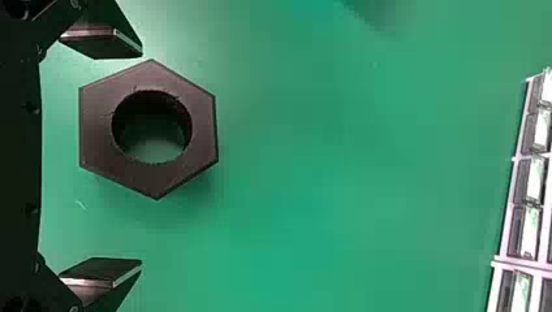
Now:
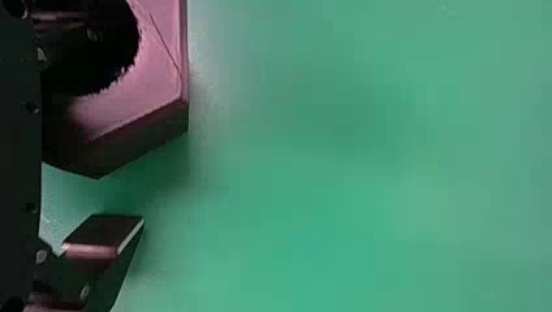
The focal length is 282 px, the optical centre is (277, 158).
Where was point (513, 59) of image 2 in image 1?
[415, 108]
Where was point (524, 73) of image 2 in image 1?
[422, 119]
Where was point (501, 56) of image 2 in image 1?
[406, 106]
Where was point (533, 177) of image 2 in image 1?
[423, 194]
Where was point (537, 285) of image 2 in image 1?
[418, 271]
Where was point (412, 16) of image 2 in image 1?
[339, 75]
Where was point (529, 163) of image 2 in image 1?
[421, 184]
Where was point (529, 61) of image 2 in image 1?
[427, 110]
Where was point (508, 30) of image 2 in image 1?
[412, 87]
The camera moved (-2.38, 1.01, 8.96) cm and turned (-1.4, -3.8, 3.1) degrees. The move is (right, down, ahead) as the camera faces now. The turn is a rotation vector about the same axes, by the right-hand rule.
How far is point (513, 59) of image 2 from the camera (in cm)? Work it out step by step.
In image 1: (415, 108)
Lens distortion: small
Without the rotation = (415, 108) rotated by (1.4, 3.8, -3.1) degrees = (437, 91)
Shift in x = 437 - 513 = -76 px
Pixels from centre = 437 - 277 = 160 px
Depth = (focal length × move right - pixels from centre × move ahead) / shift = (282 × (-2.38) - 160 × 8.96) / (-76) = (-671.16 - 1433.6) / (-76) = -2104.76 / (-76) = 27.7 cm
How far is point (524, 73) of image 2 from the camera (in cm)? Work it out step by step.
In image 1: (422, 119)
Lens distortion: small
Without the rotation = (422, 119) rotated by (1.4, 3.8, -3.1) degrees = (445, 102)
Shift in x = 445 - 524 = -79 px
Pixels from centre = 445 - 277 = 168 px
Depth = (focal length × move right - pixels from centre × move ahead) / shift = (282 × (-2.38) - 168 × 8.96) / (-79) = (-671.16 - 1505.28) / (-79) = -2176.44 / (-79) = 27.5 cm
